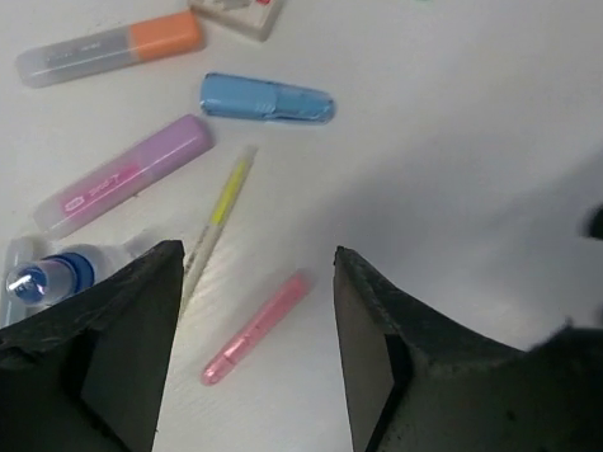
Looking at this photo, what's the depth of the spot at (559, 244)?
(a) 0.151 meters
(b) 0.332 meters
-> b
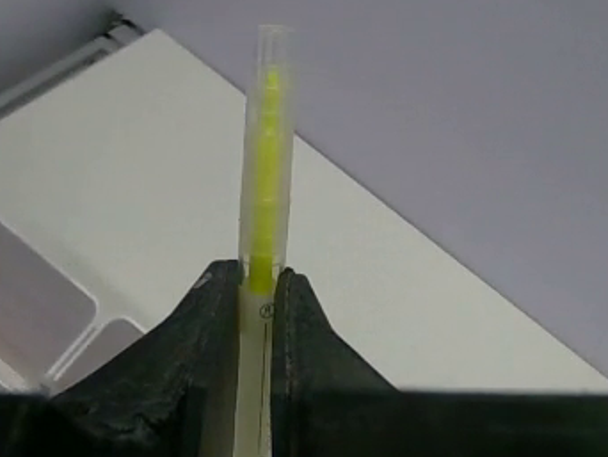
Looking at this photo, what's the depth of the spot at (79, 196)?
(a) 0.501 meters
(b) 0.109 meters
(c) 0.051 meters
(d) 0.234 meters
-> a
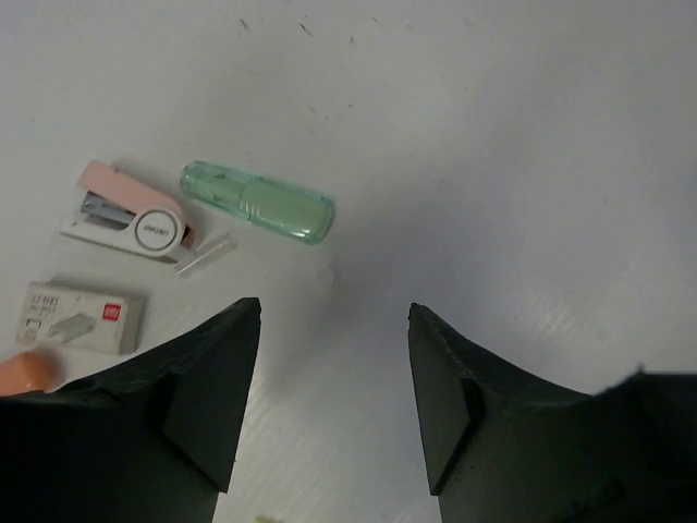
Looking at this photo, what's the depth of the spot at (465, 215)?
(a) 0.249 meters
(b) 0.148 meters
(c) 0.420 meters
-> a
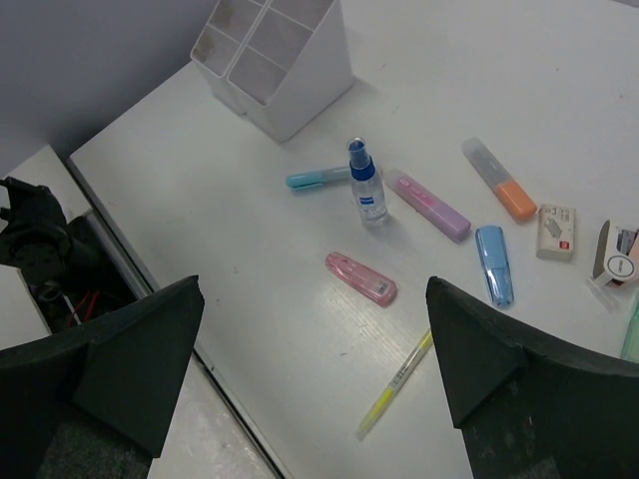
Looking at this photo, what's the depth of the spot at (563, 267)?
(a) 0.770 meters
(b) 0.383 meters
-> b
